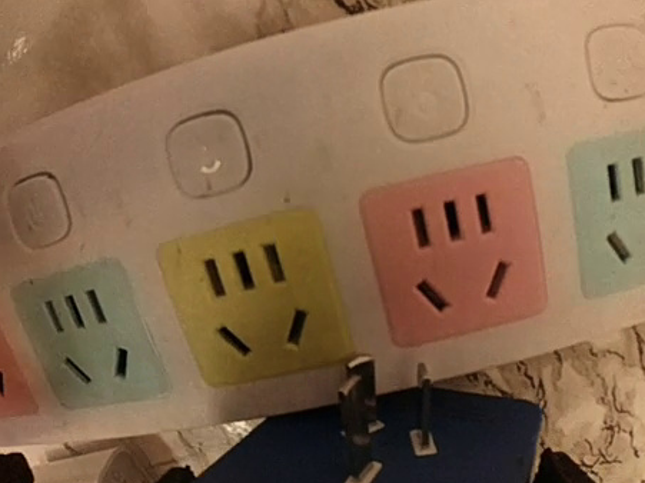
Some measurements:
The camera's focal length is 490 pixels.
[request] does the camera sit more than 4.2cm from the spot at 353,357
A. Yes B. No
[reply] A.
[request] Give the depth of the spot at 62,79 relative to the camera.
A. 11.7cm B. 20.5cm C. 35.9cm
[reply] A.
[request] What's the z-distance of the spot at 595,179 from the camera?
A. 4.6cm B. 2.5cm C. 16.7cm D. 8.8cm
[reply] D.
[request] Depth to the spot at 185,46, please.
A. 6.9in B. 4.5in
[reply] B.
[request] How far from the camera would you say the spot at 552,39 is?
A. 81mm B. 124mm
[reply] A.
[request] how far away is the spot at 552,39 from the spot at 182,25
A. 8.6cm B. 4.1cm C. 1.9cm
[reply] A.
